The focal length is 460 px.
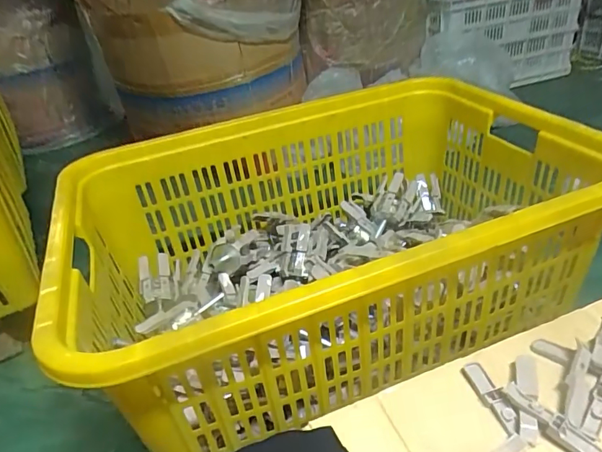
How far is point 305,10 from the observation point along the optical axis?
1.437m

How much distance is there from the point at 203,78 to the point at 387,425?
108.4 cm

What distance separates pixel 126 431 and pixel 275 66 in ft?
3.609

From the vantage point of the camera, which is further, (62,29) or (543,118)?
(62,29)

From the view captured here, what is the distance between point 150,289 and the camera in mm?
884

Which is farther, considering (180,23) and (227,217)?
(180,23)

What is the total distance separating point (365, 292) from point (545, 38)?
1.971 metres

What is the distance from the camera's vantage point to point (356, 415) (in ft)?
1.533

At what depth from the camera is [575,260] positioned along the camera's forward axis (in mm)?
679

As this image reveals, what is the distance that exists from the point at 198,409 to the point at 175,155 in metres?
0.511

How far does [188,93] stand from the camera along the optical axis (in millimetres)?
1300

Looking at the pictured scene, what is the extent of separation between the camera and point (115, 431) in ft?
2.668

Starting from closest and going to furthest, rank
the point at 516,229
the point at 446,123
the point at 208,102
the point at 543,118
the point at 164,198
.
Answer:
the point at 516,229, the point at 543,118, the point at 164,198, the point at 446,123, the point at 208,102

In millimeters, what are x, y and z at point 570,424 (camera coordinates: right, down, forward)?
(252, 186, 411)

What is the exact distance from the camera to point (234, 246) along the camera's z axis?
88.5 cm

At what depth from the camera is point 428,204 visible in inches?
42.41

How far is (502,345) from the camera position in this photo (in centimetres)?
52.2

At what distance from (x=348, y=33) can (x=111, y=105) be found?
0.923 metres

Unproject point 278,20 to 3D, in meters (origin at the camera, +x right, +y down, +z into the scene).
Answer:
(-0.059, -0.544, 1.262)

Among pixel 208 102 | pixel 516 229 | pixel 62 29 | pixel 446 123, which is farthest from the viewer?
pixel 62 29

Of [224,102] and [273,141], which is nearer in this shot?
[273,141]

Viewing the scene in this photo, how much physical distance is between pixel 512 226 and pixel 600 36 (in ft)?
7.007

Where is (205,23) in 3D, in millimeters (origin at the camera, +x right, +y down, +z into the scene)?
(-227, -483, 1148)
